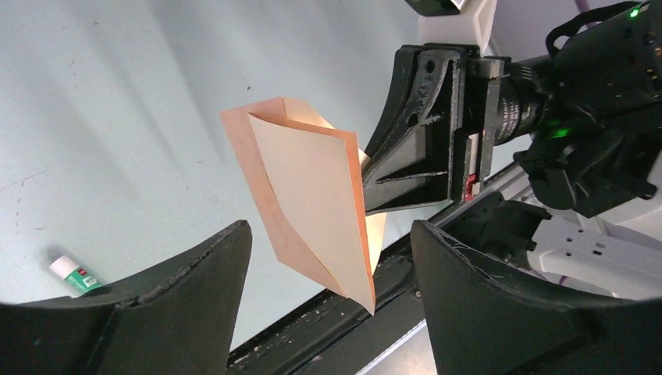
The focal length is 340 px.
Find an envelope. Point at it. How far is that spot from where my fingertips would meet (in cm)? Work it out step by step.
Where the fingertips would meet: at (329, 231), depth ≈ 14.9 cm
Envelope: at (302, 159), depth ≈ 21.0 cm
Ahead = object depth - fingertip depth = 21.0 - 14.9 = 6.1 cm
Right of the fingertips ≈ -1.8 cm
Down from the fingertips ≈ -3.7 cm
Straight-line distance = √(ahead² + right² + down²) = √(6.1² + (-1.8)² + (-3.7)²) = 7.4 cm
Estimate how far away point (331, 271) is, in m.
0.255
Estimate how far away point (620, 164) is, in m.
0.247
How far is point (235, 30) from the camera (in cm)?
47.6
